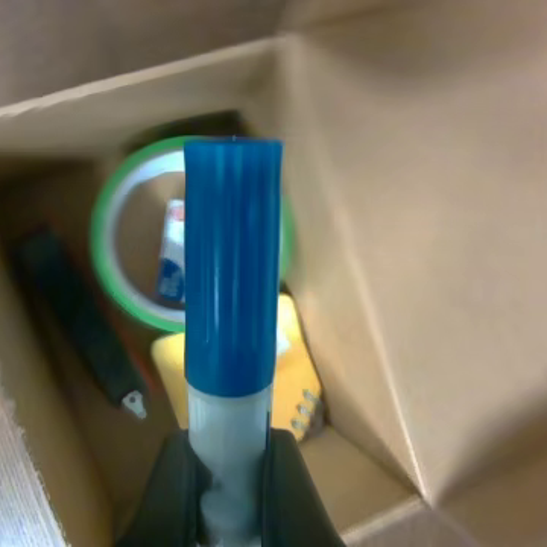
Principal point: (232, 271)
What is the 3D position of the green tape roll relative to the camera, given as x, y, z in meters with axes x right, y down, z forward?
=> (-0.034, -0.050, 0.222)
